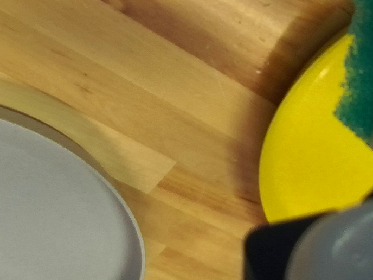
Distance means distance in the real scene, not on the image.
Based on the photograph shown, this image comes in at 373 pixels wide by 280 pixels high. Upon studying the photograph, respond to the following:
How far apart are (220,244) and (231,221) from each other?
0.03 metres

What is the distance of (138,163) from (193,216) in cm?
6.0

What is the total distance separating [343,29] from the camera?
0.31 m

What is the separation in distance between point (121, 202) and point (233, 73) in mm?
105

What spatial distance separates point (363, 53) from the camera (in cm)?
15.4

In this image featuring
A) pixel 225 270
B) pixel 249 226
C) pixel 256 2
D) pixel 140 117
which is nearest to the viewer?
pixel 256 2

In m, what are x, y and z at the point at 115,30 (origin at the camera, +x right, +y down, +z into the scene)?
(-0.039, -0.060, 0.312)

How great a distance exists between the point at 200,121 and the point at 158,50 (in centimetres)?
5.6

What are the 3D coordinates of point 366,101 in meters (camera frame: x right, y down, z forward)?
(0.050, -0.011, 0.157)

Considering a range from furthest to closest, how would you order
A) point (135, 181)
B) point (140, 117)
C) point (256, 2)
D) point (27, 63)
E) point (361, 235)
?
point (135, 181) → point (140, 117) → point (27, 63) → point (256, 2) → point (361, 235)

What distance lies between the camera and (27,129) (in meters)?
0.33

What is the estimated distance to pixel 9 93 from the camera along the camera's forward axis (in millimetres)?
338

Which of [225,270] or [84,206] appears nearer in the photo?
[84,206]

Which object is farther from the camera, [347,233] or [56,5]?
[56,5]

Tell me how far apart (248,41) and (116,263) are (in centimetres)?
20.1

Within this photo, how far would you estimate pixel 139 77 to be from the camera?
332 millimetres

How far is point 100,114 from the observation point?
348 mm

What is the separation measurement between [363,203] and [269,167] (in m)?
0.28

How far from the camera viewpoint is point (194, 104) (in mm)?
344

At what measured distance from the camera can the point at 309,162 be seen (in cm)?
37.1

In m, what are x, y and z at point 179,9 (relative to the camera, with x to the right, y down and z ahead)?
(-0.004, -0.070, 0.304)

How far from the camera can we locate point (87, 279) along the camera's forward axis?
1.451 feet

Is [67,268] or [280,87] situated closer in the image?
[280,87]
